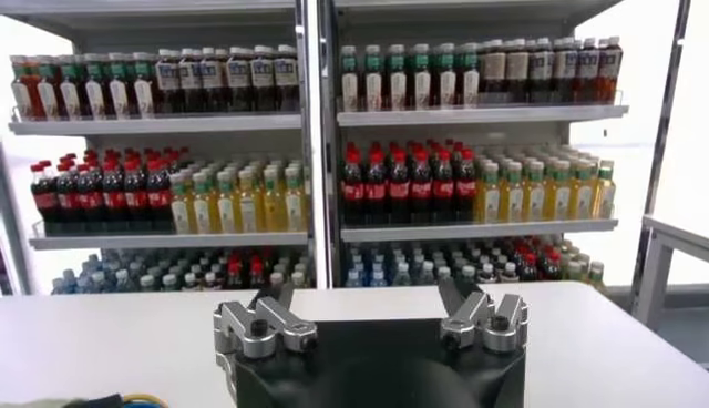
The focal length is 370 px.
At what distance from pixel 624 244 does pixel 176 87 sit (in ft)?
6.524

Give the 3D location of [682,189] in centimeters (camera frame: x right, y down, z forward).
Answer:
(157.5, -9.5, 176.9)

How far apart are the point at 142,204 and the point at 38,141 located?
3.465 feet

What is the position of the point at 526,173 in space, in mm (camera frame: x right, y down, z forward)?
(524, -109, 1142)

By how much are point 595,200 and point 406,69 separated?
2.374 ft

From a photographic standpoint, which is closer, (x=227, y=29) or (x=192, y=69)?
(x=192, y=69)

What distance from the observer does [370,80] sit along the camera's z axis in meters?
1.100

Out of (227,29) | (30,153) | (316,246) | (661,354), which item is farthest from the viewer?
(30,153)

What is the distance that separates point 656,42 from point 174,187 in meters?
1.943

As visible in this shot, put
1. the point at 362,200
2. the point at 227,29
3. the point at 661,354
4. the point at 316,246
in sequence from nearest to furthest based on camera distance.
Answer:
the point at 661,354 < the point at 316,246 < the point at 362,200 < the point at 227,29

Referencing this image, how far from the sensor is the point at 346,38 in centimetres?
134.1

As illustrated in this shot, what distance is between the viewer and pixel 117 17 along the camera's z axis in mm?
1169

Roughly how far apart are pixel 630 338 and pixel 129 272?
1365 mm

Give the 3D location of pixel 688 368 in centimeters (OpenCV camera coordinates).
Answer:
(38.3, 18.6, 42.5)

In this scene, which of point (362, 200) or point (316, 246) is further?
point (362, 200)

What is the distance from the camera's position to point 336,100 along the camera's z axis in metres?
1.086

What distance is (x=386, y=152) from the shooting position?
141.1cm

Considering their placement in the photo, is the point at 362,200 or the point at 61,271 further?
the point at 61,271

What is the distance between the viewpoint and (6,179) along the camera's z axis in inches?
69.08

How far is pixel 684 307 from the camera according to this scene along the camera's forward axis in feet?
6.432

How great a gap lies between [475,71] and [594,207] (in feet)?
1.878

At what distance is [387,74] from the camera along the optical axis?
1.118 meters

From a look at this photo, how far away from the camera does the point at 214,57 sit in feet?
3.624
